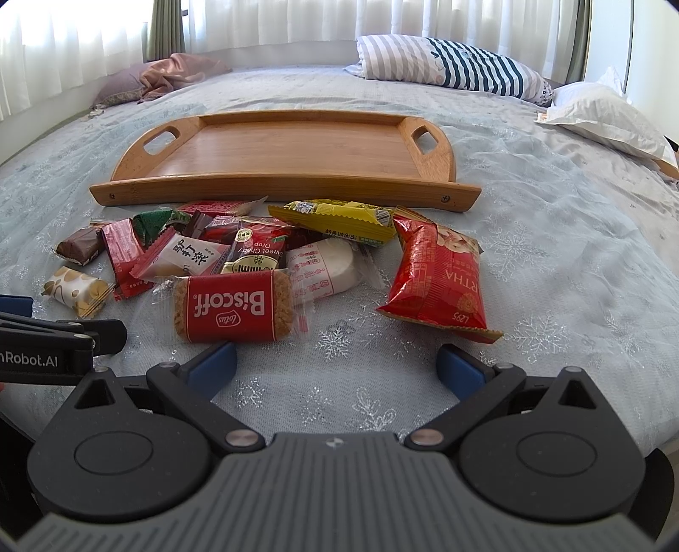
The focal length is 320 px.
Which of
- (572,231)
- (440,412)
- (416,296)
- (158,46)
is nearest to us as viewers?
(440,412)

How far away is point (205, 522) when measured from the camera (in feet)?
0.108

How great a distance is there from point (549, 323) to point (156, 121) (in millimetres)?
604

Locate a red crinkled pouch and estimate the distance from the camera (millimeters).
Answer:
[437, 276], 145 millimeters

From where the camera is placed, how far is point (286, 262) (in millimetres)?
173

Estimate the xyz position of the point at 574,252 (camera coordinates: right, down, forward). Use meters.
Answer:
(0.200, -0.015, 0.212)

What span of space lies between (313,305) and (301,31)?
168.4 cm

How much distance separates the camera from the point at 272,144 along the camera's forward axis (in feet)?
1.123

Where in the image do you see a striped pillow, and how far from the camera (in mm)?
(449,63), 983 mm

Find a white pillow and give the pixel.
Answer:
(602, 114)

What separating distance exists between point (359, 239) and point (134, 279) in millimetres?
138

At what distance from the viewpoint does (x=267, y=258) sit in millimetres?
168

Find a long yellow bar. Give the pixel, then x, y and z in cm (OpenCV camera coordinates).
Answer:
[339, 221], at (0.2, -2.8, 17.7)

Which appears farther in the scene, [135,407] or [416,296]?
[416,296]

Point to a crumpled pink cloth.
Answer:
[178,70]

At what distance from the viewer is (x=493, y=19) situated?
1098 mm

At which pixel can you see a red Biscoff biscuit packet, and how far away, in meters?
(233, 306), 0.148 meters

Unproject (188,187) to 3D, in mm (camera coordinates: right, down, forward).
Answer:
(-127, -72, 244)

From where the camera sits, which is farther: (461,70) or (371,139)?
(461,70)

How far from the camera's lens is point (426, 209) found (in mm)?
250

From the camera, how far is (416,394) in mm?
128

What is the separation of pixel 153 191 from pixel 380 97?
24.22 inches

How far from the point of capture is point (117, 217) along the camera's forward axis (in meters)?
0.239
